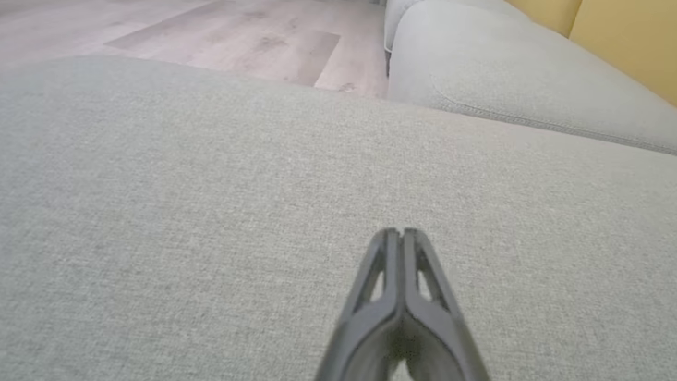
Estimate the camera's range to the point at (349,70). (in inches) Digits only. 73.4
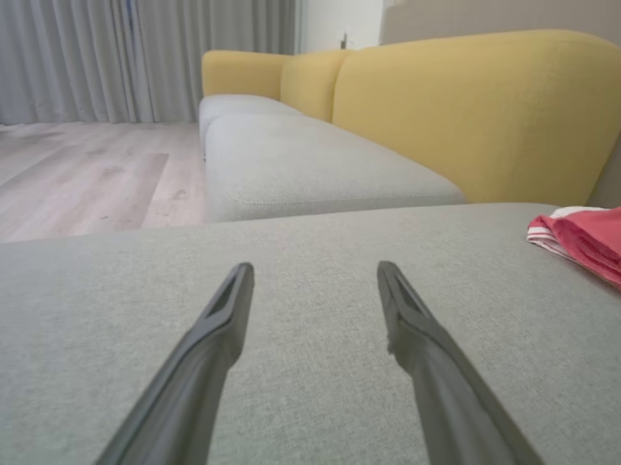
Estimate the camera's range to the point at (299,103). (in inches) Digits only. 81.2
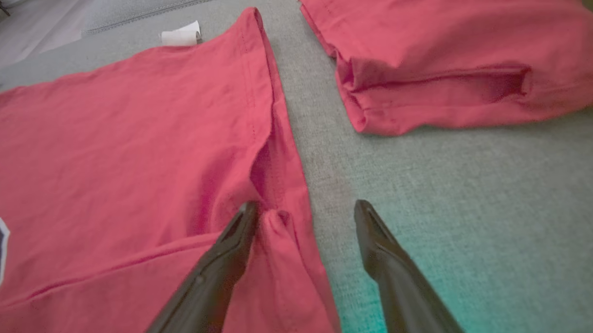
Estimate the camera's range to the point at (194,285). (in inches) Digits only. 2.6
